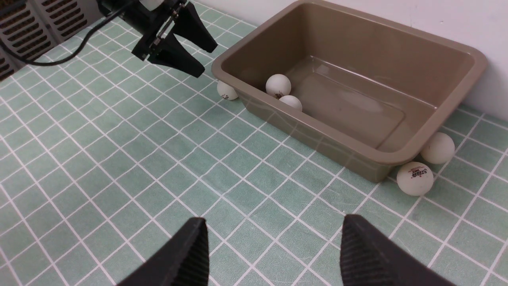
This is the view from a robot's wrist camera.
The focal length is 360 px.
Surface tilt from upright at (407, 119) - 89°
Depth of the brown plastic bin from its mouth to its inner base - 9.2 cm
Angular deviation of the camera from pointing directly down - 42°
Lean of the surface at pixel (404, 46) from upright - 6°
